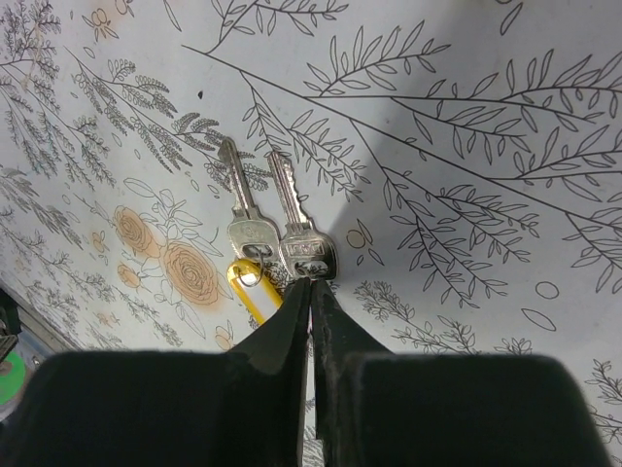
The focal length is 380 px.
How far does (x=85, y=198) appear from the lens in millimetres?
212

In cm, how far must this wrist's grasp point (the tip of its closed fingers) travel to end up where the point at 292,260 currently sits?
1.5

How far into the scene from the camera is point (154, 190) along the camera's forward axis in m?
0.18

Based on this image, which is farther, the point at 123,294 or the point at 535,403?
the point at 123,294

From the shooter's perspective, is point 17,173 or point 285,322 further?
point 17,173

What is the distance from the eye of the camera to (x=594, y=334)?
0.11 meters

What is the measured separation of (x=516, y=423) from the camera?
0.03 meters

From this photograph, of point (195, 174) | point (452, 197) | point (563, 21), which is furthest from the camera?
point (195, 174)

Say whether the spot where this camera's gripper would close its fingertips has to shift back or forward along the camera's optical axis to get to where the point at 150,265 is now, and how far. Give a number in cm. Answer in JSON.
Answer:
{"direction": "forward", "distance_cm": 6.2}

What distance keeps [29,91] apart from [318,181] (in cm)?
16.6

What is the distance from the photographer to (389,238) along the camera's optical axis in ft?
0.43

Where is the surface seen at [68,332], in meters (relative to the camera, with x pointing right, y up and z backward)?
(-0.207, -0.079, -0.317)

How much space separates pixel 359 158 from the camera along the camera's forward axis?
12.3 cm

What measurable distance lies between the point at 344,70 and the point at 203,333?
163mm

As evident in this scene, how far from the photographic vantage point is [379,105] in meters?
0.11

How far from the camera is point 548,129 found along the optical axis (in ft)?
0.31

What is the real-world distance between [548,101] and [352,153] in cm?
5.5

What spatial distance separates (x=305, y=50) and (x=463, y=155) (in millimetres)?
57

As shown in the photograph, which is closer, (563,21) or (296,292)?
(563,21)

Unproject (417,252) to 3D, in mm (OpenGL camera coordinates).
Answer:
(35, -5, -129)

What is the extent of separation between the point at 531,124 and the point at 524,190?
18mm

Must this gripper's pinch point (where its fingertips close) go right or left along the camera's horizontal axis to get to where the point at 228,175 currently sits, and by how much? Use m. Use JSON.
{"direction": "left", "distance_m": 0.034}

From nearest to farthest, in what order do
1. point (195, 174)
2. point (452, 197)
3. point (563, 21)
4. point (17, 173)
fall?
point (563, 21)
point (452, 197)
point (195, 174)
point (17, 173)

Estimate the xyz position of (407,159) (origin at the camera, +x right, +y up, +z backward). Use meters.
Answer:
(0.028, 0.024, -0.116)

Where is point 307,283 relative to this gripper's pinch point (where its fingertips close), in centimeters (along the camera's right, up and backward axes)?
(-0.2, 0.3, 1.5)

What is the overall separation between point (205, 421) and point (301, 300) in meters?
0.09

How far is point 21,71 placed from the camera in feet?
0.61
